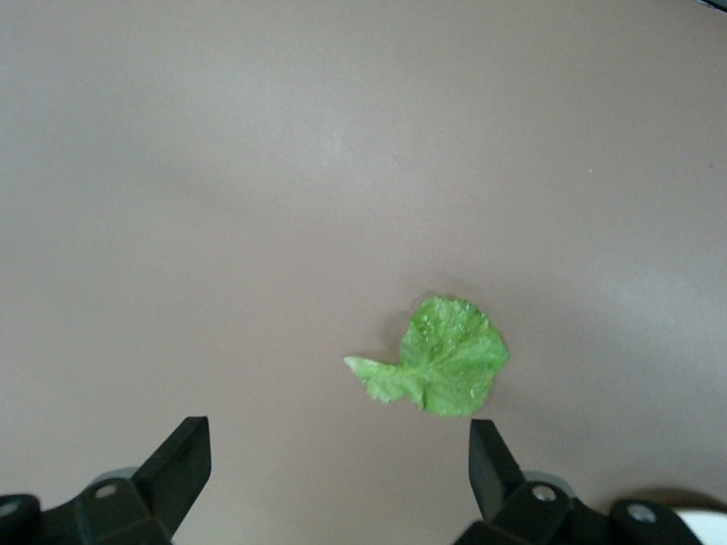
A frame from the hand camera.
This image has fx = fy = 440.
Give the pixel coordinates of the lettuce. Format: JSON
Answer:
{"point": [452, 358]}
